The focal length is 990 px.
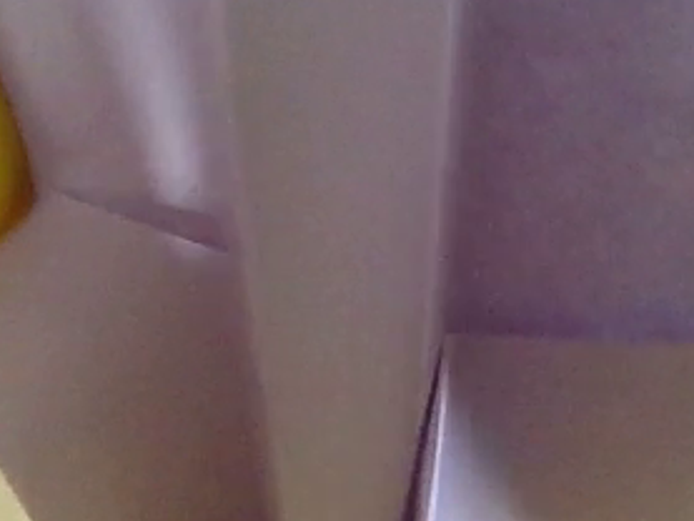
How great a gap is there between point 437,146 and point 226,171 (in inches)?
1.09

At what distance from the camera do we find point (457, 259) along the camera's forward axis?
9.9 cm

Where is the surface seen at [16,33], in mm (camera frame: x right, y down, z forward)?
(-43, -30, 128)

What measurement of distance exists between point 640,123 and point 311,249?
3.9 cm

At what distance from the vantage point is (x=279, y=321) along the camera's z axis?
0.114m

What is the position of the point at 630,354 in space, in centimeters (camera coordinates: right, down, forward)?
(2.6, 0.9, 9.2)

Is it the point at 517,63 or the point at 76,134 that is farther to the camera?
the point at 76,134

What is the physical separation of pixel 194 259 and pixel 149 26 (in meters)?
0.028

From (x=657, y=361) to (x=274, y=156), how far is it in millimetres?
46

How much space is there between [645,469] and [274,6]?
0.060 m

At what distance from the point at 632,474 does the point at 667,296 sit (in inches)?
0.71

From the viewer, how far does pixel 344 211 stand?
0.106 m

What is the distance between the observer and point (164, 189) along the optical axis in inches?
4.71

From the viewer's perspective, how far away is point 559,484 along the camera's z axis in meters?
0.099

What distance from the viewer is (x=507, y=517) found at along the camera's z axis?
103mm

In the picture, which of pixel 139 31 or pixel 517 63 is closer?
pixel 517 63

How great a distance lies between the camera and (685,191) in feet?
0.282

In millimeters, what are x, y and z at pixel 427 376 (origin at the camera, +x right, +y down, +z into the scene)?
(8, 12, 104)

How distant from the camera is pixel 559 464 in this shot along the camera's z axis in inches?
3.87

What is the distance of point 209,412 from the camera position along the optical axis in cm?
12.3
